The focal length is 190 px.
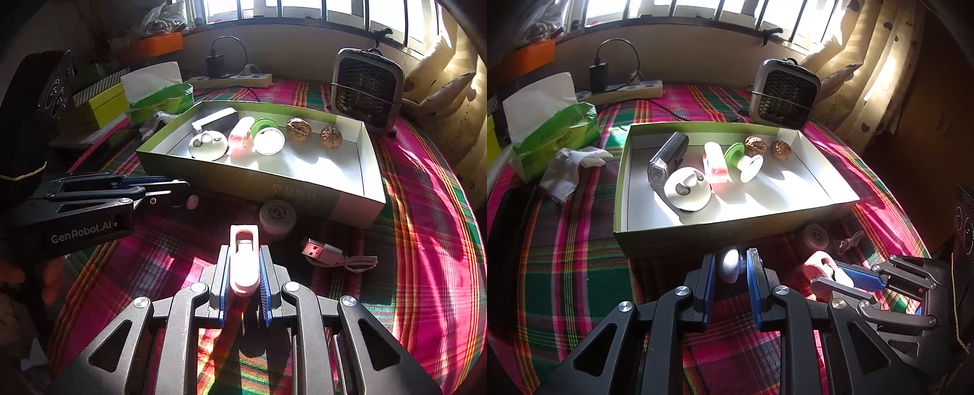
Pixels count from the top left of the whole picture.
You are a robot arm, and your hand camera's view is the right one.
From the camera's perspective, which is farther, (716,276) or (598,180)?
(598,180)

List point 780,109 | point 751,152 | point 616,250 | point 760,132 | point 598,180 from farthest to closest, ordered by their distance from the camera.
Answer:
1. point 780,109
2. point 760,132
3. point 751,152
4. point 598,180
5. point 616,250

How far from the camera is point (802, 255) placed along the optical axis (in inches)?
6.35

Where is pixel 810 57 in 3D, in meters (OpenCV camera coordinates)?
(0.260, -0.482, 0.422)

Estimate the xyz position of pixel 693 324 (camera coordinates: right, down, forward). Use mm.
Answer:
(-15, 48, 65)

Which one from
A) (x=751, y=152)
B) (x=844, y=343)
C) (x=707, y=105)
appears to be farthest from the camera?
(x=707, y=105)

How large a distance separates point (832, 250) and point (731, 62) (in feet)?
1.951

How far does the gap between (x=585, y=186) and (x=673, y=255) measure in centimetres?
12.6

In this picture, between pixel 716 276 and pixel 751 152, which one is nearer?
pixel 716 276

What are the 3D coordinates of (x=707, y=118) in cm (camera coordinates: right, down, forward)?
(-4.0, -15.3, 29.9)

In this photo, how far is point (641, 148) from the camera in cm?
20.3

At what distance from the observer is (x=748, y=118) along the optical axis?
1.127 ft

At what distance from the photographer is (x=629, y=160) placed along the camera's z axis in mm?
174

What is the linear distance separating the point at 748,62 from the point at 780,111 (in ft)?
1.182

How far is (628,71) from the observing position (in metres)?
0.376

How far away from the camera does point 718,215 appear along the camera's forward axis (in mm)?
167

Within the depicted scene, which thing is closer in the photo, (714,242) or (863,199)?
(714,242)

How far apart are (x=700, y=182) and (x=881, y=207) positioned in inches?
12.31

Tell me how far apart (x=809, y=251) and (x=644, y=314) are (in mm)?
138

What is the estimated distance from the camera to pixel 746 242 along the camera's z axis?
0.515 feet

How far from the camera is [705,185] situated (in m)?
0.169

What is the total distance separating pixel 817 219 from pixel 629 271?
177 mm

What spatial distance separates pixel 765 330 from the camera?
0.214 ft
